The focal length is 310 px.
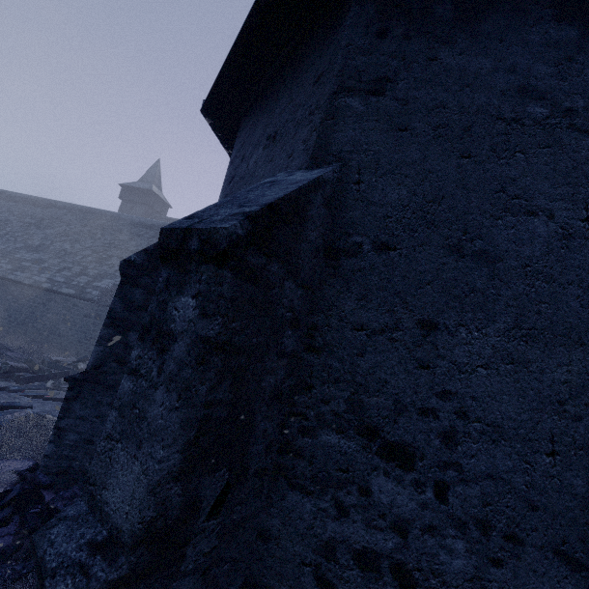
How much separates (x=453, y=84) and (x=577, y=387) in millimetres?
2650

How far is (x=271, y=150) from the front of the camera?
384 cm

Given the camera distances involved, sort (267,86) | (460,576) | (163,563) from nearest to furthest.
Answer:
(163,563)
(460,576)
(267,86)

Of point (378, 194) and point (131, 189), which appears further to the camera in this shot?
point (131, 189)

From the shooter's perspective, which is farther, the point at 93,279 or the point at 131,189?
the point at 131,189

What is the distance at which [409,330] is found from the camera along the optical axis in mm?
2431

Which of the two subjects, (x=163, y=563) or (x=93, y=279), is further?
(x=93, y=279)

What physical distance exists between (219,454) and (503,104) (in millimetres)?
3500

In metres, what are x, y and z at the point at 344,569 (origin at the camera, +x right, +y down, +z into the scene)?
(0.37, 2.01, 2.23)

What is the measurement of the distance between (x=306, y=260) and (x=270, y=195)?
551 millimetres

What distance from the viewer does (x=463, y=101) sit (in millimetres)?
2666

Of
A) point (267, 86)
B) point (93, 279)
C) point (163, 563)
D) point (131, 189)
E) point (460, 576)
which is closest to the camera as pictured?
point (163, 563)

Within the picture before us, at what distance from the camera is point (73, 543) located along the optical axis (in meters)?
1.61

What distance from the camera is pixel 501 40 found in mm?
2706

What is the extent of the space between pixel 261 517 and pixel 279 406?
2.86ft

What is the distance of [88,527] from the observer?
1680mm

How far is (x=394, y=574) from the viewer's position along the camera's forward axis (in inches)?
86.0

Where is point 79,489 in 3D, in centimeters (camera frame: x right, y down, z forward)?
(-310, 282, 448)

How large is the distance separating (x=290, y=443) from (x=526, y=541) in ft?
5.79

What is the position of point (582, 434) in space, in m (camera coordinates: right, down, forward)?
(2.05, 0.99, 2.15)

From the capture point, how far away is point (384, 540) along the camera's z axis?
7.30 feet

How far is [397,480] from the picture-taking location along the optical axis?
2277mm

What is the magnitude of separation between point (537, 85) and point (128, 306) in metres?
5.52
